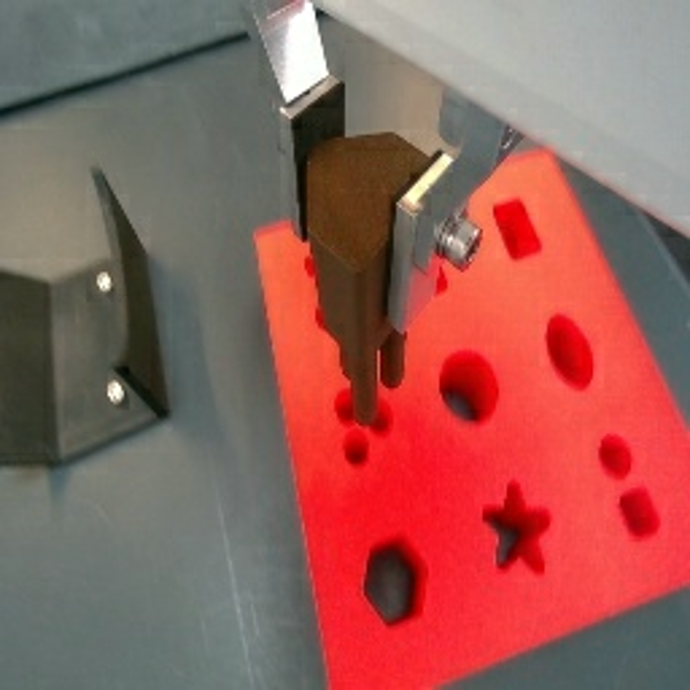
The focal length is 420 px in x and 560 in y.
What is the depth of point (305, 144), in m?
0.131
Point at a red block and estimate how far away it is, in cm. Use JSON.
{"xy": [532, 408], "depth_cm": 25.0}
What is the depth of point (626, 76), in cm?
5.7
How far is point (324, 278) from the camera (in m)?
0.131
